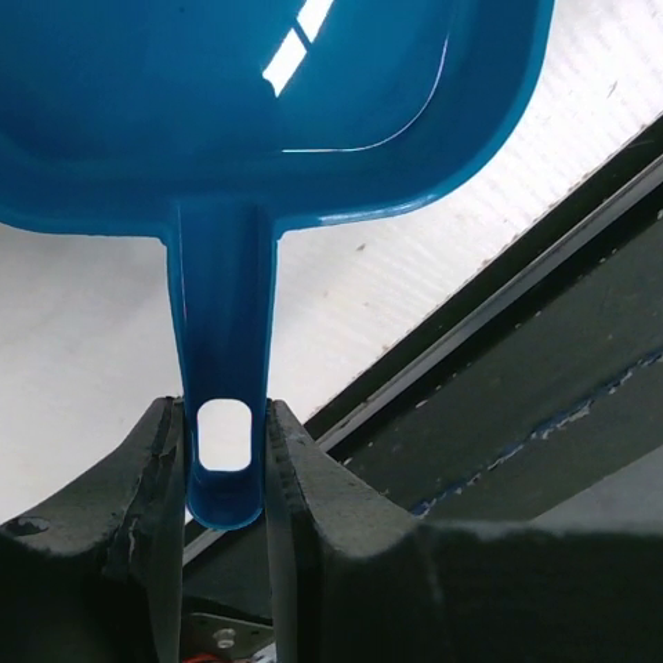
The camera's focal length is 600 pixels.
### Planning a pinch grasp on the handle: how wide is it? Tell me briefly.
The width across the handle works out to 2 centimeters.

### So how far away from us is the blue dustpan in this picture? Tell me briefly.
The depth of the blue dustpan is 12 centimeters.

### Compute the depth of the handle in camera coordinates. Tell me briefly.
Looking through the camera, the handle is about 11 centimeters away.

### How much is the distance from the handle @ (220, 245) to the blue dustpan @ (207, 125)? Tell me briefly.
The direct distance between the handle @ (220, 245) and the blue dustpan @ (207, 125) works out to 3 centimeters.

